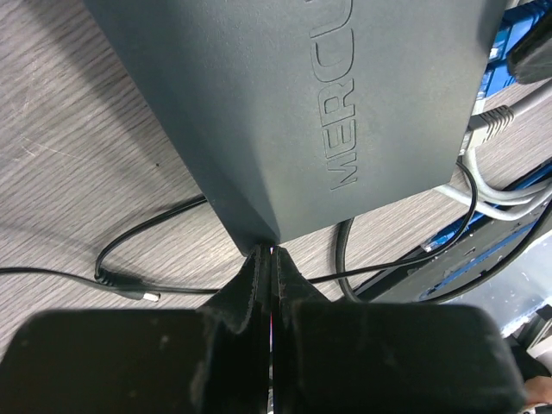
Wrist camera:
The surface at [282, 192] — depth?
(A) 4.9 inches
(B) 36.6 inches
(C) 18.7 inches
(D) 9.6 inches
(A)

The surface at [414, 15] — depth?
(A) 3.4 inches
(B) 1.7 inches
(A)

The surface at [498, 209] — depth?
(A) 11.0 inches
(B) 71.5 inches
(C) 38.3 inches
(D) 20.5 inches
(A)

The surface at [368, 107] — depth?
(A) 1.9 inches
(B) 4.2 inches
(B)

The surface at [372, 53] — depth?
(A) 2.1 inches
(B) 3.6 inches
(B)

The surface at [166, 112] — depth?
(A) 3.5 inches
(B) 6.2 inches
(A)

